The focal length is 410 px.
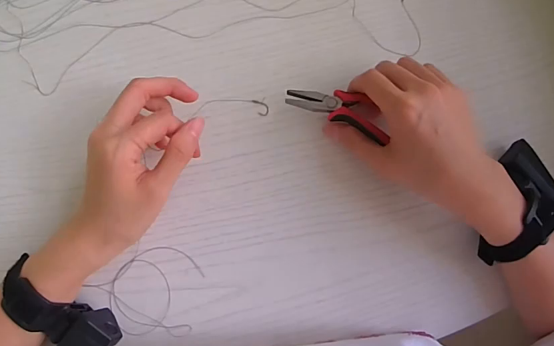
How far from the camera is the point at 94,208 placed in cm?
25.9

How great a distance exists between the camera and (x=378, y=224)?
1.049 feet

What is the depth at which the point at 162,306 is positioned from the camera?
0.31 metres

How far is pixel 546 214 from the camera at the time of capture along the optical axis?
0.27 m

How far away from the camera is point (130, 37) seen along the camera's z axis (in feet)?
1.08

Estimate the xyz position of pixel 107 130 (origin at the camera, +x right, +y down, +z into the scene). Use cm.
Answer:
(-11.1, -2.6, 25.3)

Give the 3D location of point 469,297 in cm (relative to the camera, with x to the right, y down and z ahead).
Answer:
(16.9, 11.4, 32.0)

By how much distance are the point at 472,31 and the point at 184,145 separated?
0.28m

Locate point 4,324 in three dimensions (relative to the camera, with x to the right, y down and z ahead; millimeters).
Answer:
(-198, 125, 246)

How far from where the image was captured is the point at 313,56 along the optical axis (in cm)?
33.4

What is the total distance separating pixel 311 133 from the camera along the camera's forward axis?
32.2 centimetres

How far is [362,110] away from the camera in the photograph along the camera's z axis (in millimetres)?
306

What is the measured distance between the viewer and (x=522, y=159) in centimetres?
30.5
